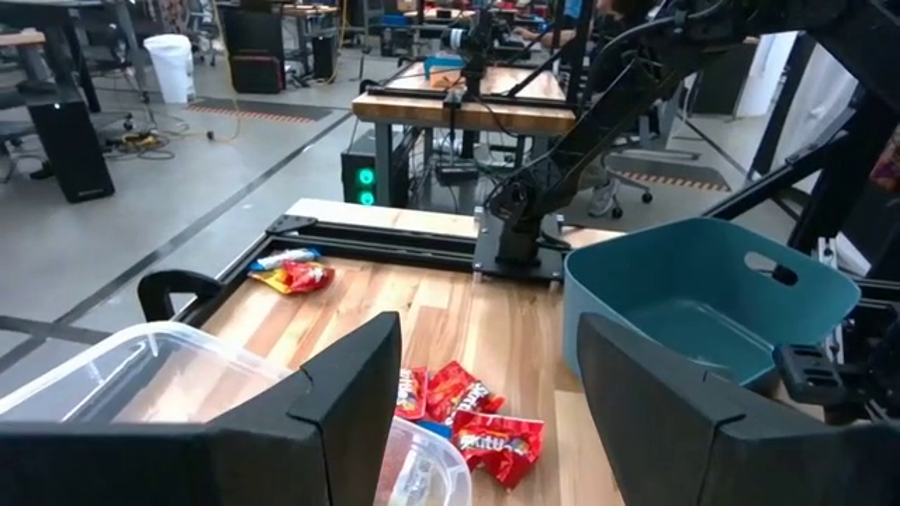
how much the gripper must go left-right, up-down and front-back for touching the red packet at (498, 442)? Answer in a sentence.
Answer:
Go 0.029 metres right, 0.230 metres down and 0.219 metres forward.
